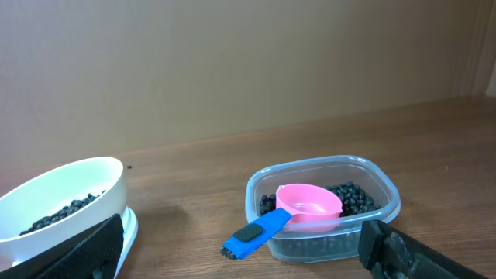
tcp to the white bowl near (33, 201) along the approach axis, how far
Answer in m. Return JSON.
Answer:
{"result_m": 0.217}
Am I to the right of the white bowl, meaning I should slide left? Return JSON.
Answer:
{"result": true}
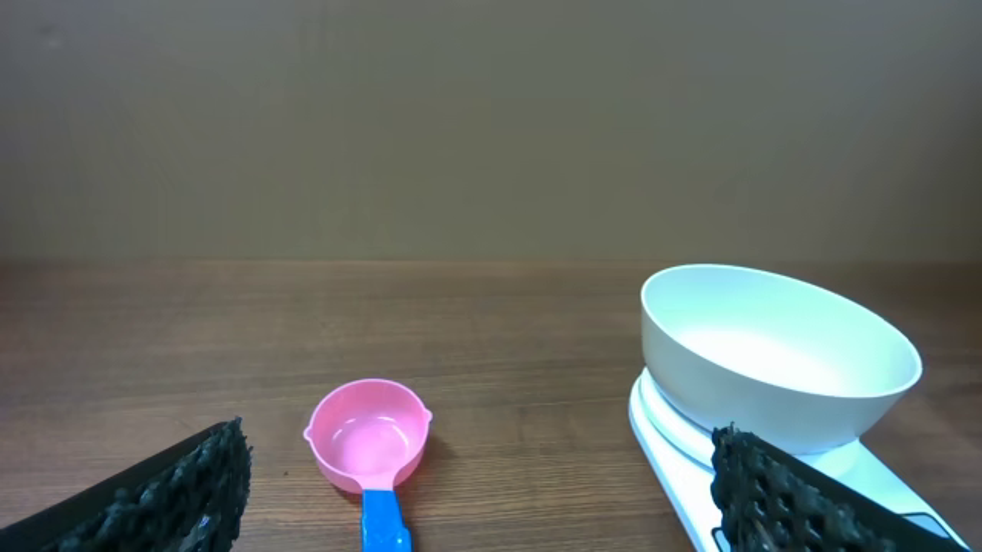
tcp to the white bowl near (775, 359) along the approach axis, how far
Answer in m. Return JSON.
Answer:
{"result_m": 0.247}
Am I to the right of the white bowl, meaning I should slide left? Return JSON.
Answer:
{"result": false}
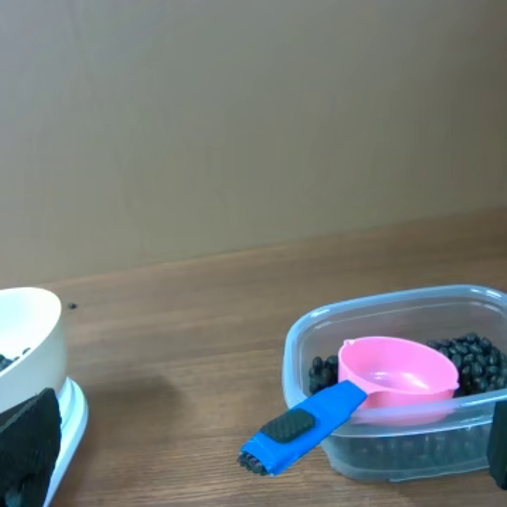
tcp to the white bowl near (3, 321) along the approach axis, how far
Answer in m. Return JSON.
Answer:
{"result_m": 0.266}
Am I to the right of the pink scoop near (404, 373), meaning I should slide left? Return JSON.
Answer:
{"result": false}
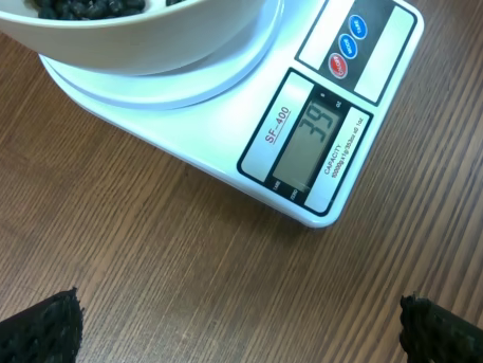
tcp to the display near (317, 126) along the approach axis, how far
Answer in m. Return JSON.
Answer:
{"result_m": 0.117}
Am I to the right of the display near (317, 126), meaning I should slide left? Return JSON.
Answer:
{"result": false}
